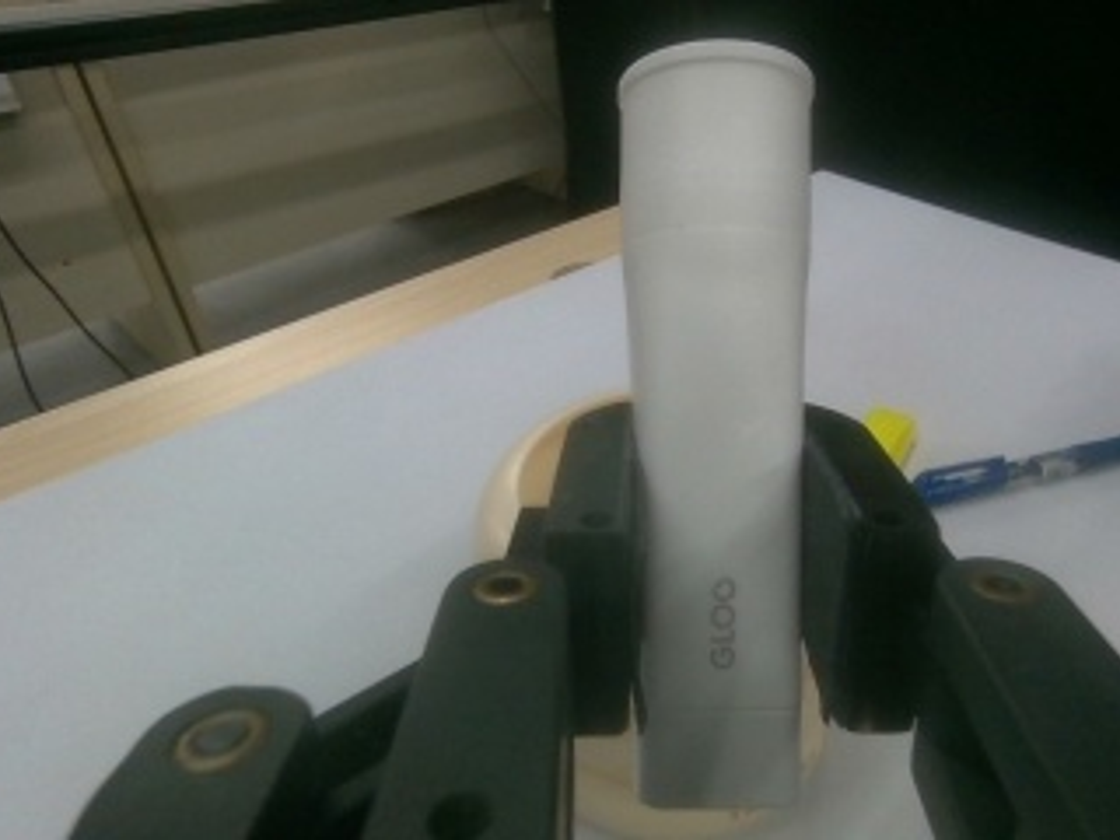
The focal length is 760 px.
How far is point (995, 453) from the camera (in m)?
0.35
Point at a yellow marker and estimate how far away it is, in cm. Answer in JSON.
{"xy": [897, 421], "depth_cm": 35.1}
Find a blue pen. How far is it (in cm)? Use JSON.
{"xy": [967, 481], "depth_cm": 32.3}
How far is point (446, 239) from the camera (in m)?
2.07
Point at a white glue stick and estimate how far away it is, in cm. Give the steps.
Location: (715, 96)
Edges: (635, 425), (799, 425)
Size in the image = 799 - 635 = 164 px
Actual size ≈ 2.0 cm
Depth = focal length × actual size / size in the image = 760 × 2.0 / 164 = 9.3 cm
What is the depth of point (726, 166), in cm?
8.6
